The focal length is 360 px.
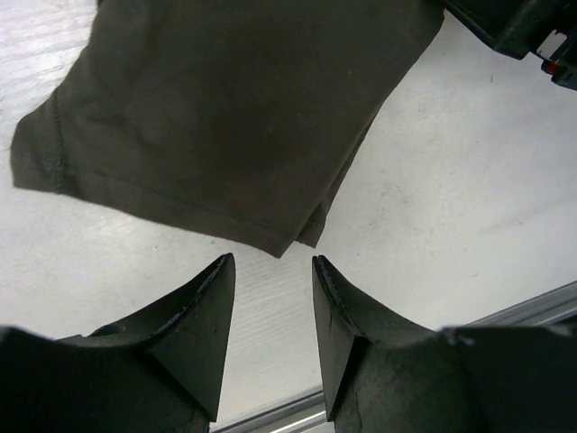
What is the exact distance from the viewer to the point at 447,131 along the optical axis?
0.812 ft

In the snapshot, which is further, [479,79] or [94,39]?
[479,79]

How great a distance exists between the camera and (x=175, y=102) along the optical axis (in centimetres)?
20.0

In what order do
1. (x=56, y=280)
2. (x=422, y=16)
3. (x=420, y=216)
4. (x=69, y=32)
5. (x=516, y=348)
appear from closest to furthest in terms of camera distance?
(x=516, y=348) → (x=69, y=32) → (x=422, y=16) → (x=56, y=280) → (x=420, y=216)

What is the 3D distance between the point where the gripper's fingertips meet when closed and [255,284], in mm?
119

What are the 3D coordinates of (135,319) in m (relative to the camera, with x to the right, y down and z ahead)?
(-0.035, 0.023, 0.081)

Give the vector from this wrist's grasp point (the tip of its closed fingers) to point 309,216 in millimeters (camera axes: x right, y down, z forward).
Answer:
(21, -20, 92)

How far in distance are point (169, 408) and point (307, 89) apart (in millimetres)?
186

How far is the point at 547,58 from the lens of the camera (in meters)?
0.14

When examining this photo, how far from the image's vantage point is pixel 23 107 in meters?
0.19

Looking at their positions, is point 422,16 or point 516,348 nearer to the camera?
point 516,348

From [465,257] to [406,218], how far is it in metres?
0.08

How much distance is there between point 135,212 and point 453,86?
0.22 meters

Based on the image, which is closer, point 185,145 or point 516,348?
point 516,348

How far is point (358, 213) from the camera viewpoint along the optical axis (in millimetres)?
259

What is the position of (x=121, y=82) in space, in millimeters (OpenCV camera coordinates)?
(-88, -73, 187)

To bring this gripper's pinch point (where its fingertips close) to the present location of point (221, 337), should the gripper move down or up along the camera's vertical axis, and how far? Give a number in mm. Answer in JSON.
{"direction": "down", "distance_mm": 22}

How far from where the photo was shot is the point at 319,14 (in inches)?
7.64

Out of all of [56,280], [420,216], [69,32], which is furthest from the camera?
[420,216]

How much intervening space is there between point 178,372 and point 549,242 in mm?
355

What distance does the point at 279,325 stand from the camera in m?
0.28

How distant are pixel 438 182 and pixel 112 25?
230 millimetres

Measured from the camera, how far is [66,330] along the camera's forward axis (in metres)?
0.24

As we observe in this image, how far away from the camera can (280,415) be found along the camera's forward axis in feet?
1.08

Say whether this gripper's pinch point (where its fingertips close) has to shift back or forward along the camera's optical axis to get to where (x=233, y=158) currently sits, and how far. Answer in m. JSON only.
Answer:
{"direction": "forward", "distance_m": 0.067}

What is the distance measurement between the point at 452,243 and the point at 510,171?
0.231ft

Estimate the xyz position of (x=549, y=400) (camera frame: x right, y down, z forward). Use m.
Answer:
(0.022, 0.015, 0.029)
